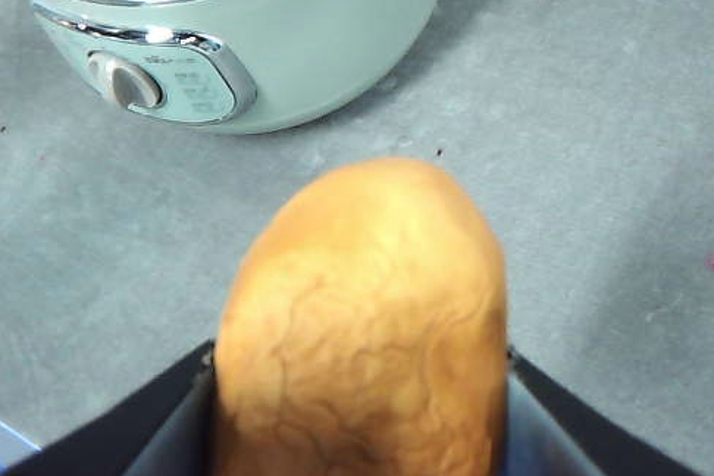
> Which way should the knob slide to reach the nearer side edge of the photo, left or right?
left
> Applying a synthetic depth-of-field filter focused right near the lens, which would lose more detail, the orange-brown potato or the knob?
the knob
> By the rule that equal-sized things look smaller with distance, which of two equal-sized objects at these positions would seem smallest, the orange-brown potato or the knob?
the knob
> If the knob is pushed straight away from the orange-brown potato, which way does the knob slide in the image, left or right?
left
